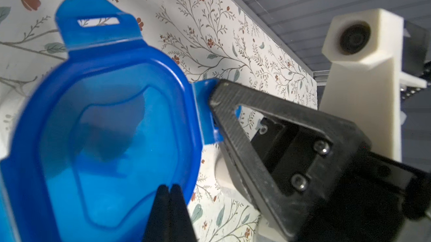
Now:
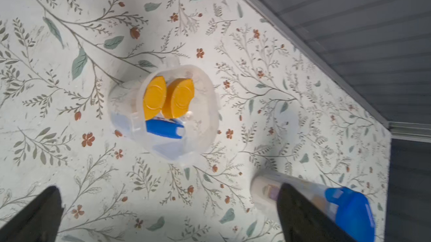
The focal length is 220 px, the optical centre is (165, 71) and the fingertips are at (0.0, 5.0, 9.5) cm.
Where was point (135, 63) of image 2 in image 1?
[40, 49]
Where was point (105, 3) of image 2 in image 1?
out of view
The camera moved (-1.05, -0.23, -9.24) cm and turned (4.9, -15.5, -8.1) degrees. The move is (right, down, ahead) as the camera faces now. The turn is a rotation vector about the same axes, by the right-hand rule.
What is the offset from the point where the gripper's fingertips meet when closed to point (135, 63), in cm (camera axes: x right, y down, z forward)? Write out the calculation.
Same point in image 1: (40, 49)
Lens distortion: small
With the camera's turn undone = (40, 49) rotated by (-4.9, 15.5, 8.1) degrees = (113, 58)
Shift in x = 113 - 135 = -22 px
Pixels from centre = 113 - 165 = -52 px
Depth = (focal length × move right - pixels from centre × move ahead) / shift = (220 × (-1.05) - (-52) × (-9.24)) / (-22) = (-231 - 480.48) / (-22) = -711.48 / (-22) = 32.3 cm
Right of the camera ≈ -4.4 cm
Down from the camera ≈ -1.0 cm
Offset = (right, down, depth) - fingertips = (-4.4, -1.0, 32.3) - (0.0, 5.0, 9.5) = (-4.4, -6.0, 22.8) cm
Between the fingers? no
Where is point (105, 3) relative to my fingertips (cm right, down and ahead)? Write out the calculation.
Same point in image 1: out of view, so can't triangulate
Depth by eye ≈ 30.6 cm
Right of the camera ≈ -8.4 cm
Down from the camera ≈ -8.8 cm
Offset = (right, down, depth) - fingertips = (-8.4, -8.8, 30.6) - (0.0, 5.0, 9.5) = (-8.4, -13.8, 21.1) cm
Between the fingers? no
